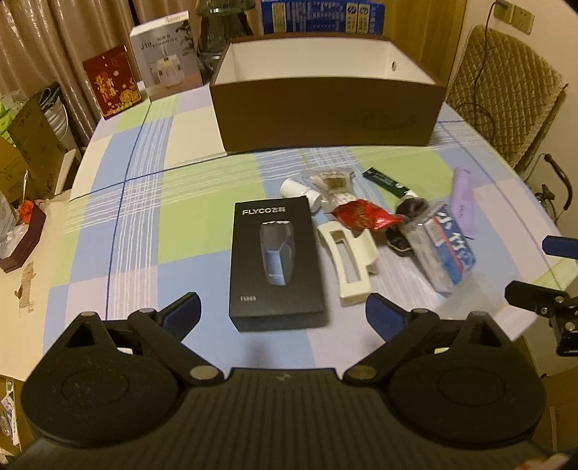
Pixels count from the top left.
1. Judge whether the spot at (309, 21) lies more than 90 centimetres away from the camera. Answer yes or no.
No
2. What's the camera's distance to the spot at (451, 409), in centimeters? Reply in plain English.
4.1 centimetres from the camera.
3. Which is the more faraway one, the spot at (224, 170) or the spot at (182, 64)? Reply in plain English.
The farther one is the spot at (182, 64).
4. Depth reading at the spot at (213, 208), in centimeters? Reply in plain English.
Roughly 33.5 centimetres from the viewpoint.
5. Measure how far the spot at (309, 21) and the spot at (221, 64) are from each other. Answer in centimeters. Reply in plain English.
My estimate is 25.5 centimetres.
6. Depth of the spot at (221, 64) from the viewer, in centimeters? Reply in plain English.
The depth is 37.0 centimetres.
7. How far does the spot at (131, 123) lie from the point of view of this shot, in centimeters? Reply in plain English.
Around 47.8 centimetres.
